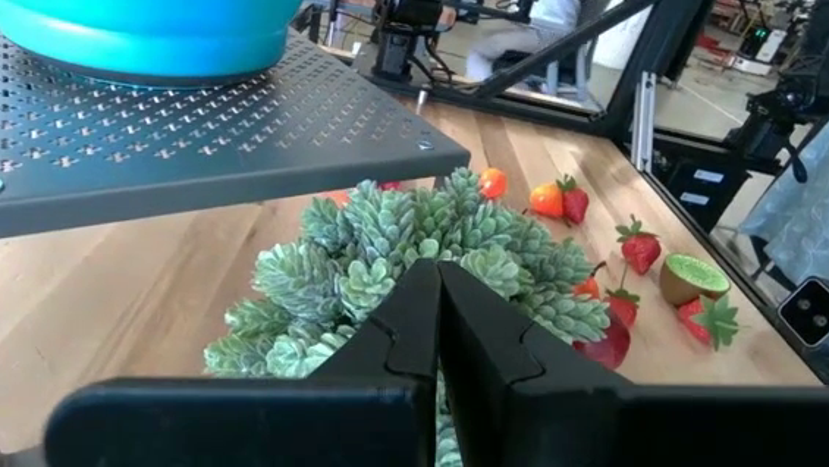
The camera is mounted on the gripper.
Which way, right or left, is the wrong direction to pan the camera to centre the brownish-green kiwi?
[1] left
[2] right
[1] left
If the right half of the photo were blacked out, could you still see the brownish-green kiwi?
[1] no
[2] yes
[1] no
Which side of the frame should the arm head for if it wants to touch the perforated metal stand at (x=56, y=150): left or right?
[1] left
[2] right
[1] left
